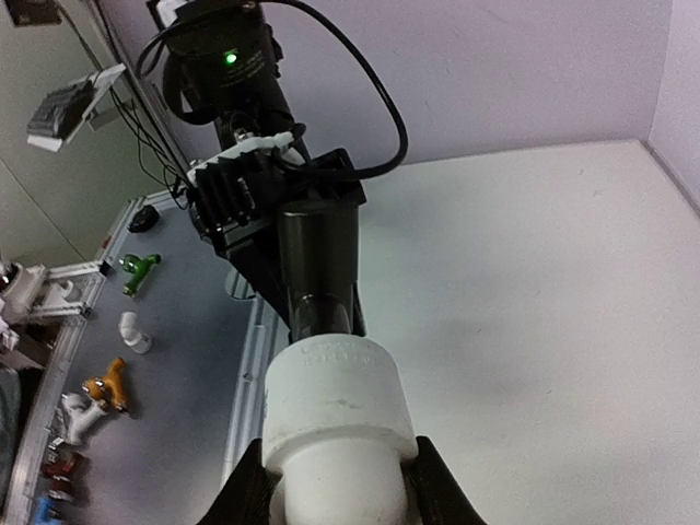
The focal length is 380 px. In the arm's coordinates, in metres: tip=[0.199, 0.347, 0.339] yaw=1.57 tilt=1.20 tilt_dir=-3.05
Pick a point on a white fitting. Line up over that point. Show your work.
White fitting: pixel (339, 438)
Where the gripper would land: (350, 451)
Offset right in the picture ≈ 0.004 m
Offset up in the picture ≈ -0.003 m
Picture right, in the arm's axes = (cos(yaw), sin(yaw)) = (cos(1.57), sin(1.57)) = (0.001, 1.000)
Picture up, in the arm's axes = (-sin(yaw), cos(yaw)) = (-1.000, 0.001)
Move = offset right × picture right + offset up × picture up = 0.004 × (0.001, 1.000) + (-0.003) × (-1.000, 0.001) = (0.003, 0.004) m
Target = tip + move = (0.199, 0.347) + (0.003, 0.004) = (0.202, 0.351) m
Length of the move = √(0.003² + 0.004²) = 0.005 m
Lined up already (within 0.02 m)? 0.005 < 0.02, so yes
